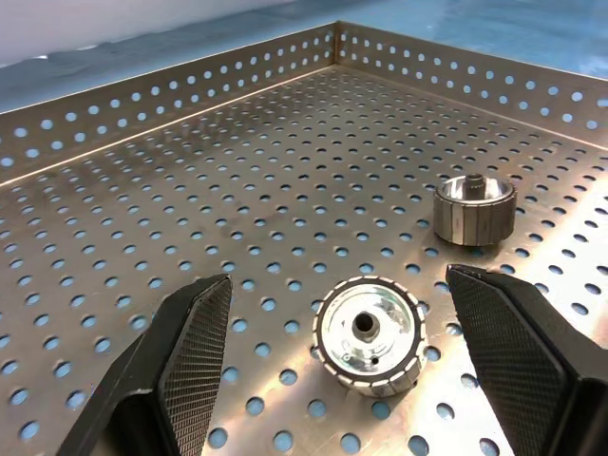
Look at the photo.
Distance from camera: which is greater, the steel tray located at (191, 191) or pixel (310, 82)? pixel (310, 82)
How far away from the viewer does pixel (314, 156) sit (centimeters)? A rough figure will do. 26
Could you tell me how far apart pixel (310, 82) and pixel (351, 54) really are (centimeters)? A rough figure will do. 5
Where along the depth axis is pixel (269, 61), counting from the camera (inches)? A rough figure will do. 13
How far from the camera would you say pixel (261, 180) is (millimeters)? 237
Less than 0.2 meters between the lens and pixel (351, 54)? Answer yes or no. no
